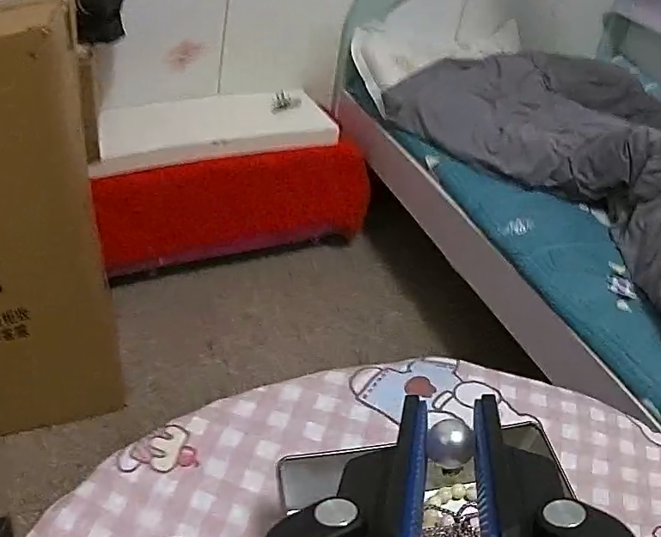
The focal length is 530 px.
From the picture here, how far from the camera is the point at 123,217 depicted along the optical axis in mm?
1235

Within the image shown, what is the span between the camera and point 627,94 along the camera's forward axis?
1.370 meters

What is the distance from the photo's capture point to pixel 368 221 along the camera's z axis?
5.733 ft

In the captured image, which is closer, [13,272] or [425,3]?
[13,272]

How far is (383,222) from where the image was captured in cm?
174.9

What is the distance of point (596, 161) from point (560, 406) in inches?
35.89

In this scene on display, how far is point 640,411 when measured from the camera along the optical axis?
73.2 centimetres

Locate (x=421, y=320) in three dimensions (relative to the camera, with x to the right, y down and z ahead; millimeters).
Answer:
(245, 141, 1416)

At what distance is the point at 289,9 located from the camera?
1.413m

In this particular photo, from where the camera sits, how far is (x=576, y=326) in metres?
0.857

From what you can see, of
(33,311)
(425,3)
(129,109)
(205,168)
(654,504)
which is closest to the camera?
(654,504)

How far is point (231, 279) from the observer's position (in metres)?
1.473

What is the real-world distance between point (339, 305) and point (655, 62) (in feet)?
5.129

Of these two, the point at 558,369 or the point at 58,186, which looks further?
the point at 558,369

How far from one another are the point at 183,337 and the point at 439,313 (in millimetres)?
694

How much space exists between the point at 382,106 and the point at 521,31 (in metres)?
0.759

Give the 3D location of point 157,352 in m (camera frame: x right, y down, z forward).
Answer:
(-0.433, 0.200, 1.255)

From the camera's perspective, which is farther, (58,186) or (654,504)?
(58,186)

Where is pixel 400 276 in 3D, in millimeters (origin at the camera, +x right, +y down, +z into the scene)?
(207, 22, 1552)

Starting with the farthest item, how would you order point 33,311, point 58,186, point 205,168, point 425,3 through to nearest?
point 425,3 → point 205,168 → point 33,311 → point 58,186

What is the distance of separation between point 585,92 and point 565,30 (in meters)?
0.585

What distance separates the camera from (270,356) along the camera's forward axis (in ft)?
4.215

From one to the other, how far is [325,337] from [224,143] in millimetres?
550
